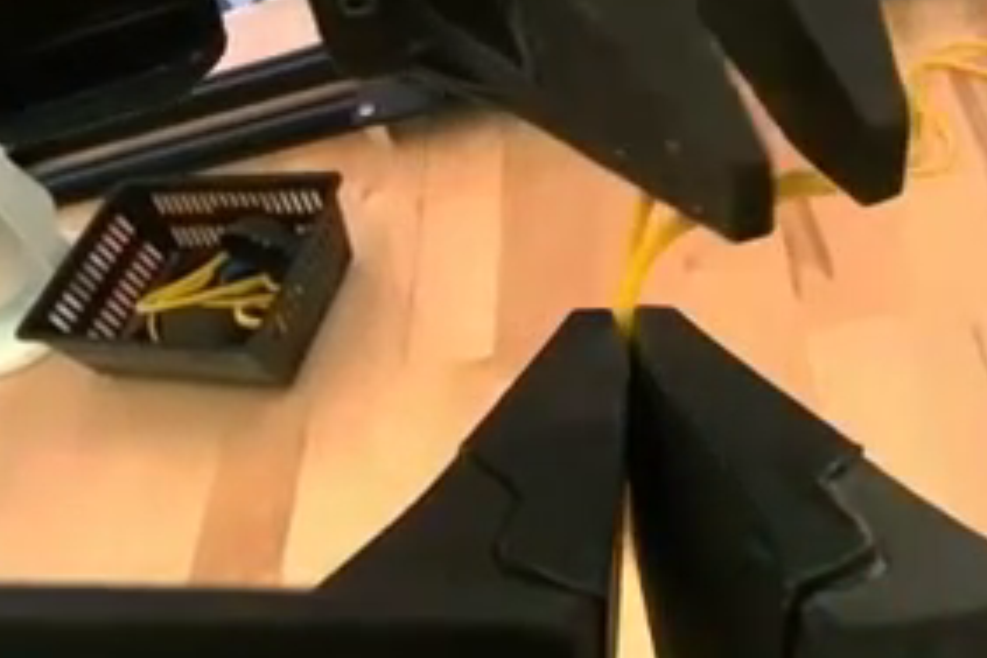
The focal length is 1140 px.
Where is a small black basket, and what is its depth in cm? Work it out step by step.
Position in the image: (162, 218)
Opposite edges: (50, 280), (341, 280)
Apparent size = 341 - 50 = 291 px
True size ~ 16.0 cm
Depth = focal length * true size / apparent size = 1140 * 16.0 / 291 = 62.7 cm
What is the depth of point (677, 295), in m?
0.521
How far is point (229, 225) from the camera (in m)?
0.633
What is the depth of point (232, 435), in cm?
55.4
